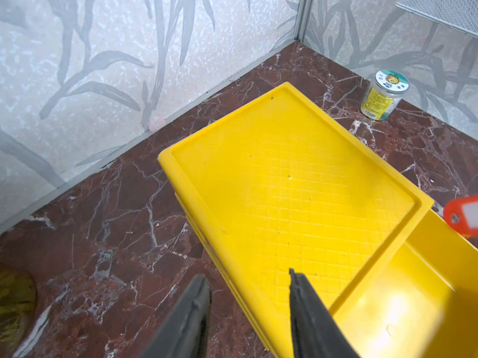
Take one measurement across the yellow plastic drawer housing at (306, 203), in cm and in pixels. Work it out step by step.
Physical size ≈ 20.4 cm
Opposite edges: (246, 104), (361, 293)
Apparent size = sqrt((361 - 246)^2 + (293 - 104)^2) = 221 px
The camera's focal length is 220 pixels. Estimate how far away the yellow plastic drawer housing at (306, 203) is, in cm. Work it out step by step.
Depth = focal length * physical size / apparent size = 220 * 20.4 / 221 = 20.3 cm
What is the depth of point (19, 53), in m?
0.315
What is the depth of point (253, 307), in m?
0.162
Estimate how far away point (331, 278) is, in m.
0.174
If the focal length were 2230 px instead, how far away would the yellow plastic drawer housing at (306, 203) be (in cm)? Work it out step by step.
Depth = focal length * physical size / apparent size = 2230 * 20.4 / 221 = 205.8 cm
